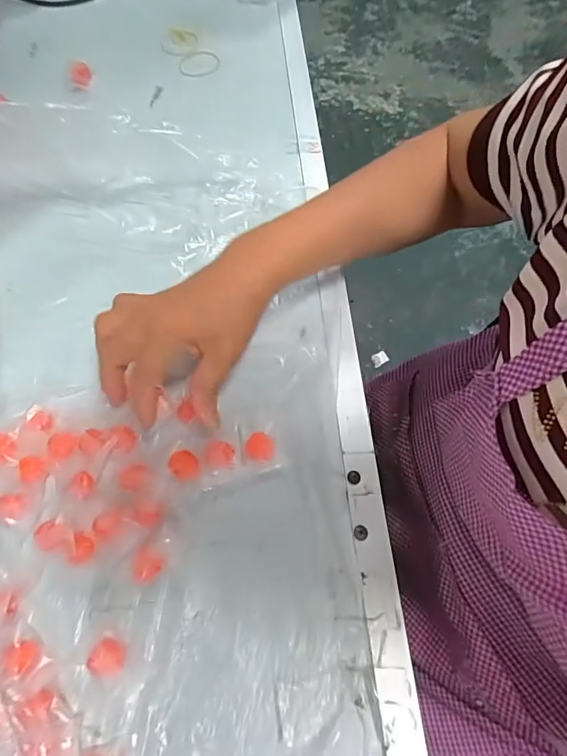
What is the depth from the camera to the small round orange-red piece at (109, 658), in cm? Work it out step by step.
Edge pixels: (88, 656), (126, 656)
Real size across the view ≈ 2.4 cm
Apparent size = 126 − 88 = 38 px
Focal length ≈ 440 px
Depth = focal length × real size / apparent size = 440 × 2.4 / 38 = 27.8 cm
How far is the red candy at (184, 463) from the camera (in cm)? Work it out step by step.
Edge pixels: (168, 464), (200, 464)
Real size across the view ≈ 2.3 cm
Apparent size = 200 − 168 = 32 px
Depth = focal length × real size / apparent size = 440 × 2.3 / 32 = 31.6 cm
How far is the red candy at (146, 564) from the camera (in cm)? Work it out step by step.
Edge pixels: (147, 546), (147, 582)
Real size across the view ≈ 2.5 cm
Apparent size = 582 − 546 = 36 px
Depth = focal length × real size / apparent size = 440 × 2.5 / 36 = 30.6 cm
